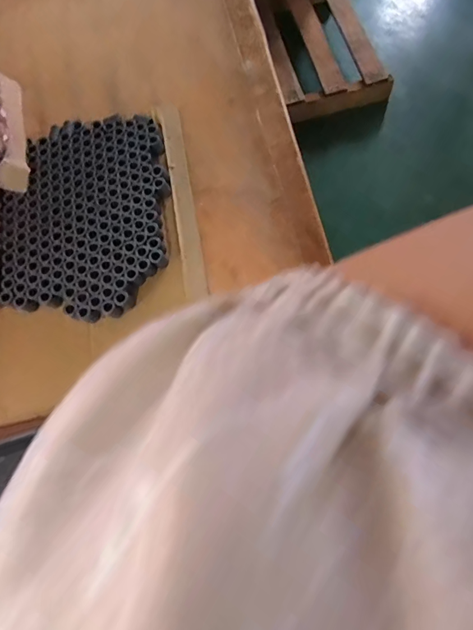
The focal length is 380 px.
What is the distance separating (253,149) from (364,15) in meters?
1.542

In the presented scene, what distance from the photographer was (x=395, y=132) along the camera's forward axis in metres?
1.288

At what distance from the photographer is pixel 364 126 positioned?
1.304 metres

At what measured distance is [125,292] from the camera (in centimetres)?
38.7

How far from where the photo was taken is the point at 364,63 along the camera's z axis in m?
1.278

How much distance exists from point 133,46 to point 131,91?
67 millimetres

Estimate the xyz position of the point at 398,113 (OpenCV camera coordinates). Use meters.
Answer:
(0.567, -0.706, 1.250)

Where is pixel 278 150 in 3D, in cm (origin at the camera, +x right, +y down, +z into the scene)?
(5.0, -19.3, 43.6)

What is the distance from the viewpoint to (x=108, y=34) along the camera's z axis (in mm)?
499

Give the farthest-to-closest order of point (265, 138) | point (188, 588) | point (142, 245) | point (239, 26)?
point (239, 26)
point (265, 138)
point (142, 245)
point (188, 588)

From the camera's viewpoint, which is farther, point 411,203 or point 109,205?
point 411,203

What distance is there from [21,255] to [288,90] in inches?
45.30

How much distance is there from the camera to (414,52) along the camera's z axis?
1.100 metres

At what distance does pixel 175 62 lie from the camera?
47.9cm

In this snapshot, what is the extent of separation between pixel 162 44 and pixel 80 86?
11.7cm

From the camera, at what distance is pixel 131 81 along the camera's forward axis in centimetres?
48.1

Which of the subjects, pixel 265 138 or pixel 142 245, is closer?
pixel 142 245

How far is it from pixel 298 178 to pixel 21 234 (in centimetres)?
30.2

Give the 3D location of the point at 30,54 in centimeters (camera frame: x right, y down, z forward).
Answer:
(-25.8, -33.3, 49.7)

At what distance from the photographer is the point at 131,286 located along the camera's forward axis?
1.287 feet

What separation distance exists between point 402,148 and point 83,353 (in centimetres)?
135.2

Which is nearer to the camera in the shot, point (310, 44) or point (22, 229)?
point (22, 229)

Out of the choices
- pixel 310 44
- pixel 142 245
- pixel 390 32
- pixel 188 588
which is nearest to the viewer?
pixel 188 588
